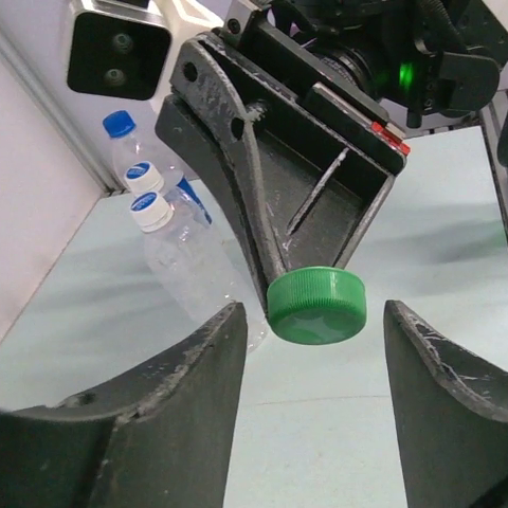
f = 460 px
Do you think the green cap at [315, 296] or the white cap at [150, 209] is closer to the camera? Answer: Of the two, the green cap at [315, 296] and the white cap at [150, 209], the one nearest the camera is the green cap.
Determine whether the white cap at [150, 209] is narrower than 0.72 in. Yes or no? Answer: No
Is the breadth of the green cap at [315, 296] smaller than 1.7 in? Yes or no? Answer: Yes
